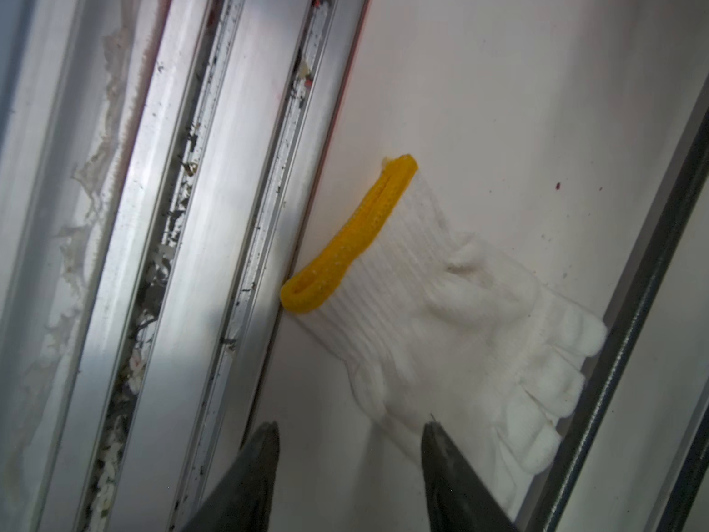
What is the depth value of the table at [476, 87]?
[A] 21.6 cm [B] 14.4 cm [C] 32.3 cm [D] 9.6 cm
B
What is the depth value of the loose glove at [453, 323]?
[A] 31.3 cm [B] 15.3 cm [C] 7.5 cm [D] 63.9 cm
B
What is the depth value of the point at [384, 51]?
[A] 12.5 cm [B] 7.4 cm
A
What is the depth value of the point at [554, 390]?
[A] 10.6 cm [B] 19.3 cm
B
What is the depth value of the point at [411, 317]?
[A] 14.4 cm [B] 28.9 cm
A
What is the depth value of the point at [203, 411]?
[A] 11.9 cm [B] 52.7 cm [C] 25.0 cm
A
